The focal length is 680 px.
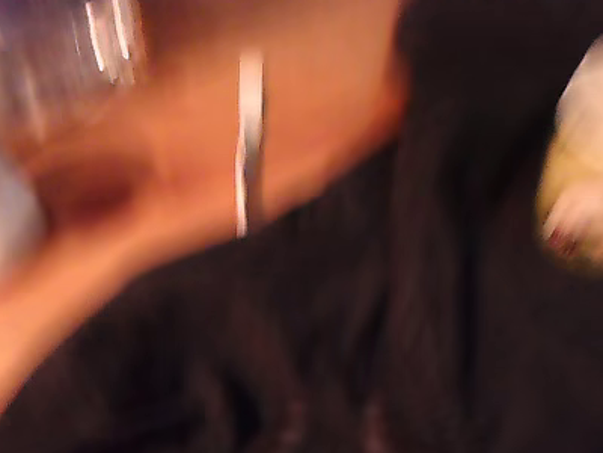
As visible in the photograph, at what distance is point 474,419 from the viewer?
0.32 m

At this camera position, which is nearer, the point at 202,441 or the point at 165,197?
the point at 202,441

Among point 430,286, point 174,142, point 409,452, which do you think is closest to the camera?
point 409,452

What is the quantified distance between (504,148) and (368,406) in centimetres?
20.0

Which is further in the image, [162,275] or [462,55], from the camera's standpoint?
[462,55]

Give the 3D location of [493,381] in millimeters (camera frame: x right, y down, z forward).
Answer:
(96, 77, 338)

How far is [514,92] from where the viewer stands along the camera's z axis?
472 millimetres

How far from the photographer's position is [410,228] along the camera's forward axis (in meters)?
0.40

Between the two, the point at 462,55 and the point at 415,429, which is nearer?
the point at 415,429

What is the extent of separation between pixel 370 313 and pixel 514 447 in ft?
0.33

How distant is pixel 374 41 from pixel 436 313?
27.5cm

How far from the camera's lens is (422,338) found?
1.163 feet

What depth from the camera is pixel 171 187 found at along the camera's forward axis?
1.489 feet

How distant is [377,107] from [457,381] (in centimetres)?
22.9

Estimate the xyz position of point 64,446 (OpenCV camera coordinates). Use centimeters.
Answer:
(-11.1, 10.3, 31.6)

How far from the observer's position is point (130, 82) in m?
0.54

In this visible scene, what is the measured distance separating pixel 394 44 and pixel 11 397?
37.5 cm

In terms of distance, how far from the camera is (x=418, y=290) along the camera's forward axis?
374 millimetres

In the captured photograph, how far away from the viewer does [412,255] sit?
390mm

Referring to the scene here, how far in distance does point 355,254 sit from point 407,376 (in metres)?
0.08

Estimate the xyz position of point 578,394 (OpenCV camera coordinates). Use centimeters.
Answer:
(13.5, 8.2, 33.1)

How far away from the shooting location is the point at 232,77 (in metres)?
0.54

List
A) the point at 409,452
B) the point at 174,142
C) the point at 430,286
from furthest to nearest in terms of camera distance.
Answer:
1. the point at 174,142
2. the point at 430,286
3. the point at 409,452
